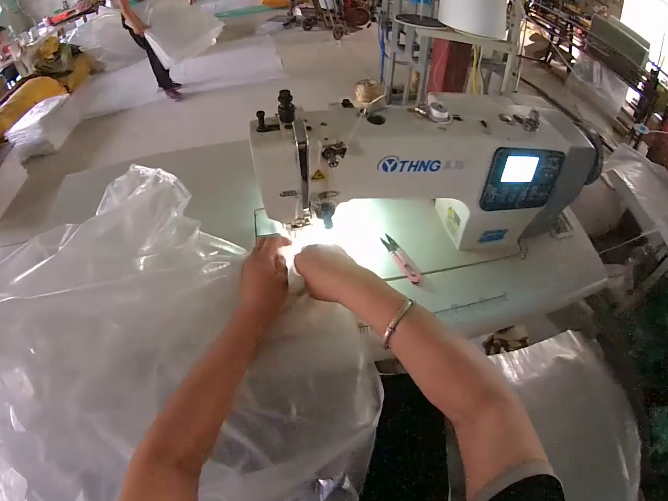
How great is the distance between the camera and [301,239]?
52.4cm

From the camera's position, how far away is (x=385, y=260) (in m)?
0.509

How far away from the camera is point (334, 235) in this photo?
538 mm

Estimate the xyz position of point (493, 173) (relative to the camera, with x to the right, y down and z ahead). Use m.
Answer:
(0.215, -0.097, 0.396)

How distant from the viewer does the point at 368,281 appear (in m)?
0.392

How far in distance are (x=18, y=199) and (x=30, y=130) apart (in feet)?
1.773

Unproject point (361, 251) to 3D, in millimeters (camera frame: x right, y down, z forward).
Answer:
(43, 2, 518)

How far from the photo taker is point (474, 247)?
1.734 ft

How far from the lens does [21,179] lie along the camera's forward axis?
1.506 meters

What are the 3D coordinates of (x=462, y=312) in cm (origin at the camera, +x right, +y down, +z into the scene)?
(19.6, 9.2, 46.8)

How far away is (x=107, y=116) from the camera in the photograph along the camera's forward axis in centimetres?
183.5

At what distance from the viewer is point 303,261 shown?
0.444 meters

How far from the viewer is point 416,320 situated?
1.127 feet

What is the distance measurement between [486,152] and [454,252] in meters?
0.187
